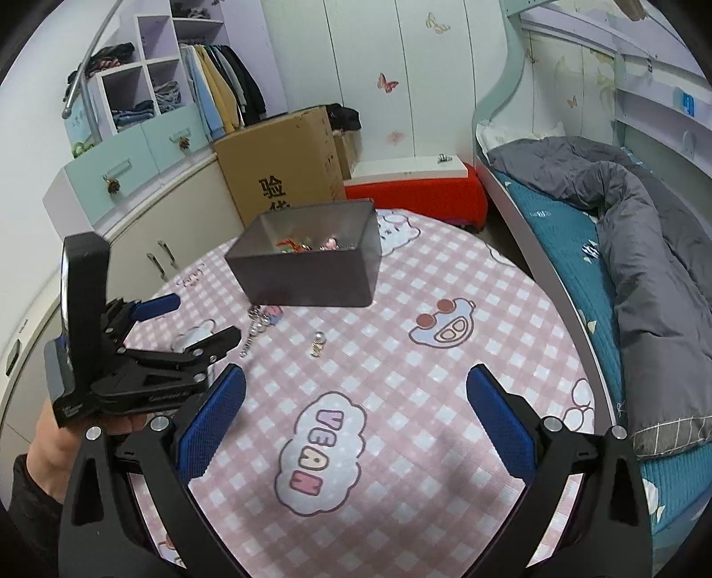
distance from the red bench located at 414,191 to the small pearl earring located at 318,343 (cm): 129.1
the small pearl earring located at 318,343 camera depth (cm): 23.9
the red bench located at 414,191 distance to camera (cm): 135.2
